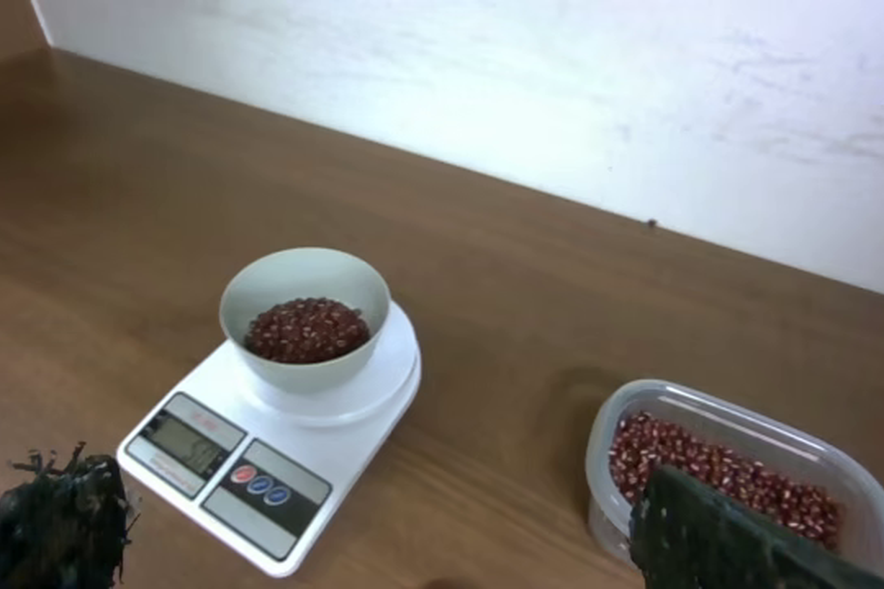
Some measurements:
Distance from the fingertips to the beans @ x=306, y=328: 318 mm.
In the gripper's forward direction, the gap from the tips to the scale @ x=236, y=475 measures 199 mm.
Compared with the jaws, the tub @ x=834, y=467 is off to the right.
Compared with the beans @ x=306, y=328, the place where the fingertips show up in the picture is lower.
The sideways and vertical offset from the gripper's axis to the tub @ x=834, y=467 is 271 mm to the right and 158 mm down.
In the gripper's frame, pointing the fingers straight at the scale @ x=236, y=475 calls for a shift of 102 mm to the left and 186 mm down.
